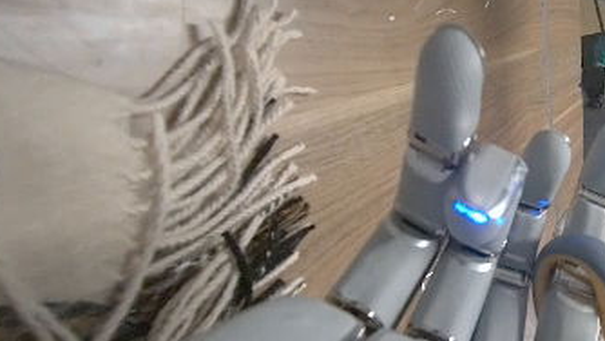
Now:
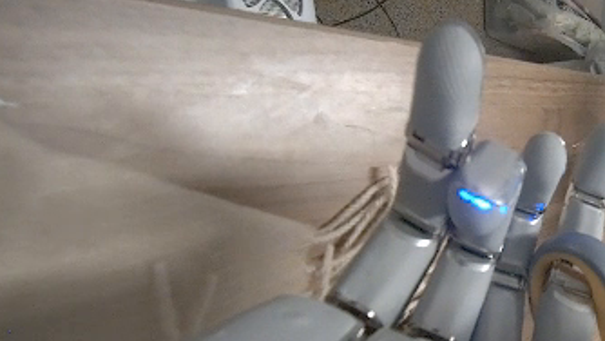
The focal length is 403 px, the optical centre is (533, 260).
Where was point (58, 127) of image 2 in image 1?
out of view
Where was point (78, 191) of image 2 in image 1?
out of view
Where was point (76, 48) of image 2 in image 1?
out of view
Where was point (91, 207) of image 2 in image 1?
out of view
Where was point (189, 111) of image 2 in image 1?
out of view
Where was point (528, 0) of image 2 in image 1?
out of view
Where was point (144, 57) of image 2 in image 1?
out of view
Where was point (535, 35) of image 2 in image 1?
out of view
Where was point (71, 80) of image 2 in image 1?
out of view
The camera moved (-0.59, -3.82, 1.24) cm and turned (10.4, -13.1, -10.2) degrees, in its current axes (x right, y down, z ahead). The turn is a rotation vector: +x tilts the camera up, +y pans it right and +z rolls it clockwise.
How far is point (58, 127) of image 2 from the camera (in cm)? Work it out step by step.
Same point in image 1: out of view, so can't triangulate
Depth by eye ≈ 13.0 cm
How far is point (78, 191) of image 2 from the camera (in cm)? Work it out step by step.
Same point in image 1: out of view, so can't triangulate
Depth by eye ≈ 13.0 cm
